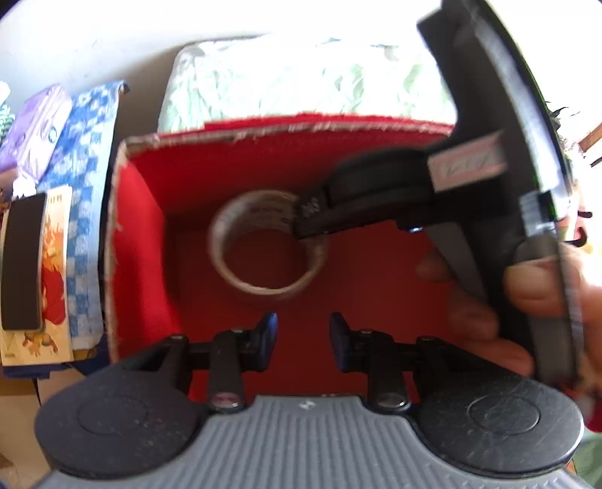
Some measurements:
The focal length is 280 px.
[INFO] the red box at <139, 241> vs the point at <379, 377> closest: The point at <379, 377>
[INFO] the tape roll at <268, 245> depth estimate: 26 centimetres
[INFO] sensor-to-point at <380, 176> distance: 9 centimetres
